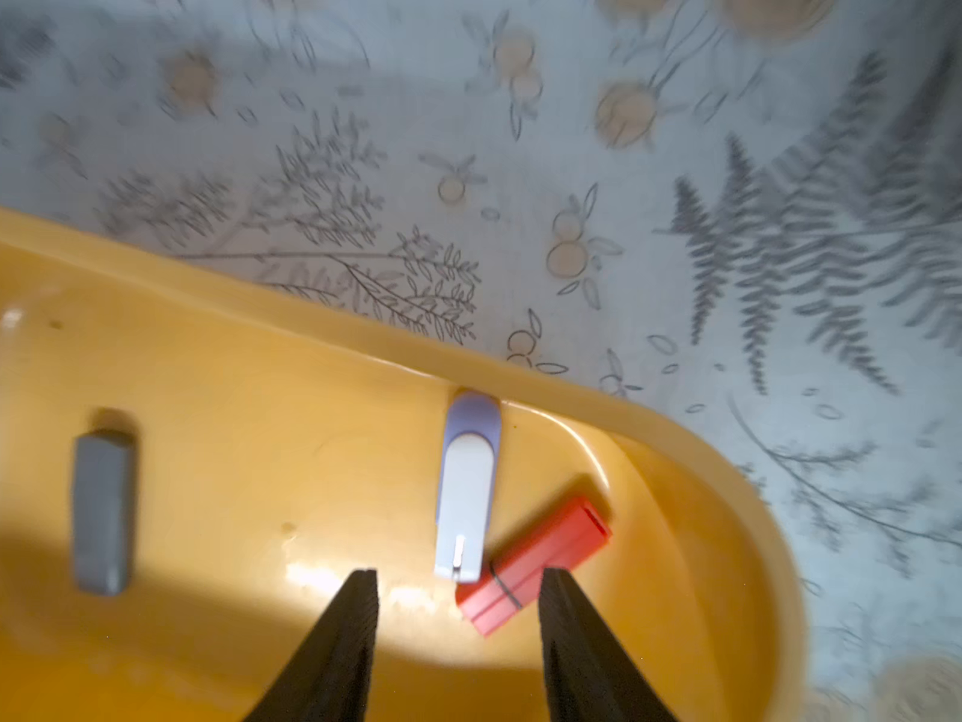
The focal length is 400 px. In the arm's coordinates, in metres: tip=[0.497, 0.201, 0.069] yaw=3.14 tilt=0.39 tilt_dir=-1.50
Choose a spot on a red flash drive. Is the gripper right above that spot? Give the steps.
Red flash drive: pixel (573, 532)
Spot straight below the gripper: (464, 521)
Gap right in the image ≈ 0.036 m
Gap up in the image ≈ -0.005 m
Image right, in the arm's axes = (cos(yaw), sin(yaw)) = (cos(3.14), sin(3.14)) = (-1.000, 0.002)
Image up, in the arm's axes = (-sin(yaw), cos(yaw)) = (-0.002, -1.000)
Move = gap right × image right + gap up × image up = 0.036 × (-1.000, 0.002) + (-0.005) × (-0.002, -1.000) = (-0.036, 0.005) m
Target = tip + move = (0.497, 0.201) + (-0.036, 0.005) = (0.461, 0.206) m
Length of the move = √((-0.036)² + 0.005²) = 0.036 m
Lined up (within 0.02 m)? 0.036 ≥ 0.02, so no
